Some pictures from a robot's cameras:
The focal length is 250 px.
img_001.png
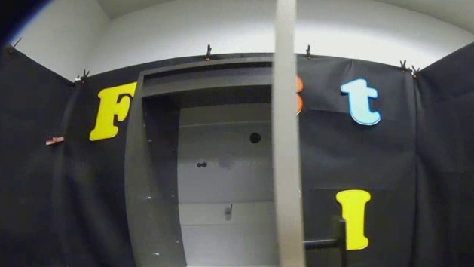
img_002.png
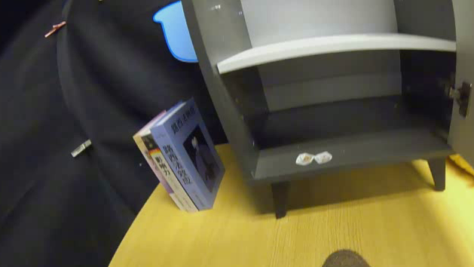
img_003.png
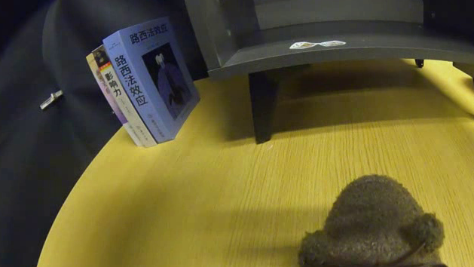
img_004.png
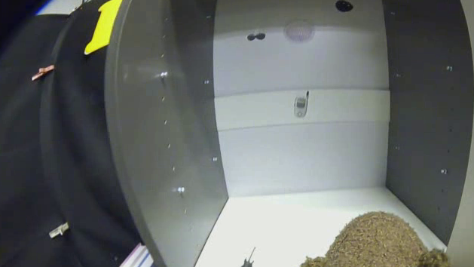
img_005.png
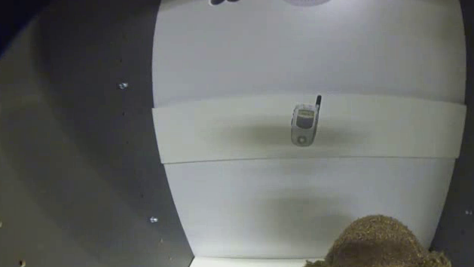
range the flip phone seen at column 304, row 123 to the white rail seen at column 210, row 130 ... 0.097 m
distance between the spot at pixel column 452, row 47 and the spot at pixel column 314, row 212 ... 0.268 m
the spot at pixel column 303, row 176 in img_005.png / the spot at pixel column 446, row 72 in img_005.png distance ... 0.201 m
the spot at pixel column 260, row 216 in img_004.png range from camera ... 0.385 m
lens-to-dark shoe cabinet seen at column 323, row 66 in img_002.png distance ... 0.560 m
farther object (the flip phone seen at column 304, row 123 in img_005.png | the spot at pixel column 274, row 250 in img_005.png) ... The spot at pixel column 274, row 250 in img_005.png
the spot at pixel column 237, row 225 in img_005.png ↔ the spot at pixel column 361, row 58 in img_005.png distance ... 0.250 m
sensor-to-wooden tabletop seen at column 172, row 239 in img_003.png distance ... 0.221 m
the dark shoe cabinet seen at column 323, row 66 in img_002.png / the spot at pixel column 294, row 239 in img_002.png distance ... 0.450 m
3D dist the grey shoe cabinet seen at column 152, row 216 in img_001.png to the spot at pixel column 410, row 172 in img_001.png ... 1.112 m
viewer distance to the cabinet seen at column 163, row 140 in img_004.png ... 0.279 m
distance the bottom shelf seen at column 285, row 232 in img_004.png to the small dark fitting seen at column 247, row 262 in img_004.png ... 0.089 m
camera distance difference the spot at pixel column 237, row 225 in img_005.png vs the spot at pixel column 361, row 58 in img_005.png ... 0.069 m
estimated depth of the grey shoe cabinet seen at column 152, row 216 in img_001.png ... 0.569 m
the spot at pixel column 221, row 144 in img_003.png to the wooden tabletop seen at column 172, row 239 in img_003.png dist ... 0.156 m
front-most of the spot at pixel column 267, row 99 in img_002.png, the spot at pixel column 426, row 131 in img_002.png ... The spot at pixel column 426, row 131 in img_002.png
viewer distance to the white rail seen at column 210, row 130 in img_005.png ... 0.260 m
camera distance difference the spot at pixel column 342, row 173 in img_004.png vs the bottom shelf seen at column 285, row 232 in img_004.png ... 0.140 m
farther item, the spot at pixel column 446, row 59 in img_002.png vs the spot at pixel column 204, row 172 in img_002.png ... The spot at pixel column 204, row 172 in img_002.png
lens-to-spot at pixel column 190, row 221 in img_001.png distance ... 0.746 m
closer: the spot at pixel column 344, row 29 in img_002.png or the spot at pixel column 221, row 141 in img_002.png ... The spot at pixel column 344, row 29 in img_002.png
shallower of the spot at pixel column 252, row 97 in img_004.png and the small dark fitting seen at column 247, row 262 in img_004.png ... The small dark fitting seen at column 247, row 262 in img_004.png
